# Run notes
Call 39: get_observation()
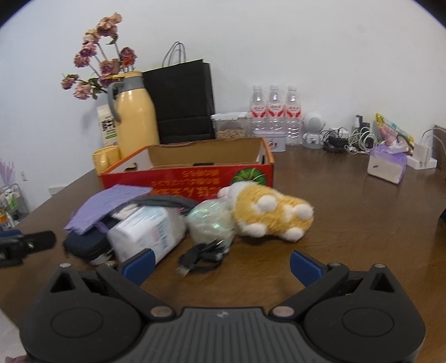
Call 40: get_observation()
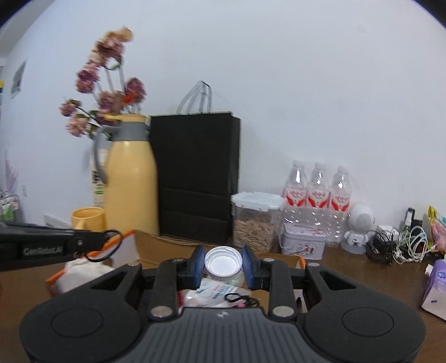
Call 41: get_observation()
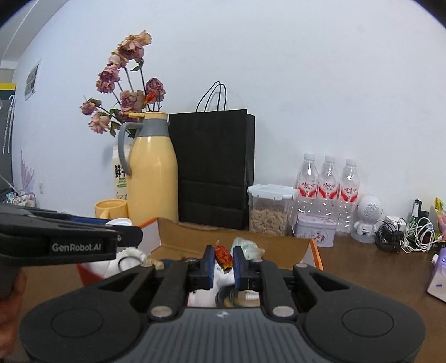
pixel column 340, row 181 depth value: 528 millimetres
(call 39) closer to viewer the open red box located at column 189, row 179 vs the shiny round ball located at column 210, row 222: the shiny round ball
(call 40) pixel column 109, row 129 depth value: 385 millimetres
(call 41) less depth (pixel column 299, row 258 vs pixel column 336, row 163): pixel column 299, row 258
